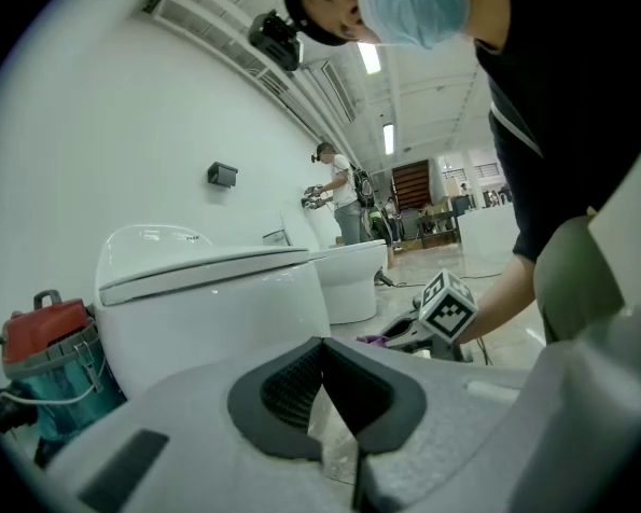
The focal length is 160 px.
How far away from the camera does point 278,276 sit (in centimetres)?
17.0

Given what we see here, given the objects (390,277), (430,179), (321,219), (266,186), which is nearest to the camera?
(266,186)

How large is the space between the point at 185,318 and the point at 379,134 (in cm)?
436.7

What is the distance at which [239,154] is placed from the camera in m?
1.133

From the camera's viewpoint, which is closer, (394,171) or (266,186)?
(266,186)

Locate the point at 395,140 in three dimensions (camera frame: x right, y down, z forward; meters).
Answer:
(1.821, -2.827, 3.249)

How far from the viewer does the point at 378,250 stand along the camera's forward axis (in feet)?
2.721

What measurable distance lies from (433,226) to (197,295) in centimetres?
513.9

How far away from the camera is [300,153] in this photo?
2095mm

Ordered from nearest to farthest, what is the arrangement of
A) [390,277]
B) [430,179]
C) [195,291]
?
[195,291] < [390,277] < [430,179]

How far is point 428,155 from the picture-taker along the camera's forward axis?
399.3 cm

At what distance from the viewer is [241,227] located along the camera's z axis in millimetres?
1088

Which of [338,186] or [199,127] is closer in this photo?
[199,127]

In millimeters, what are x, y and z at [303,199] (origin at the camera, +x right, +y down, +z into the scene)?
(-211, -692, 1917)

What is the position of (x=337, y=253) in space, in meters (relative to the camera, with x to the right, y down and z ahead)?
(0.089, -0.014, 0.832)

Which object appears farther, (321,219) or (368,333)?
(321,219)

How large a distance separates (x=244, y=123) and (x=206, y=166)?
0.731 meters

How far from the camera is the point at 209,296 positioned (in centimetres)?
11.9

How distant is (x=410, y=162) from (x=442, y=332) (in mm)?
5681

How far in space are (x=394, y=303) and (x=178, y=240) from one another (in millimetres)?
1213

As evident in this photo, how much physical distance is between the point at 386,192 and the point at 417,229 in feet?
6.801

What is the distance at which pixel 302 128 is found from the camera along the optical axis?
7.506ft

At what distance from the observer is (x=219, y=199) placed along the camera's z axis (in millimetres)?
947
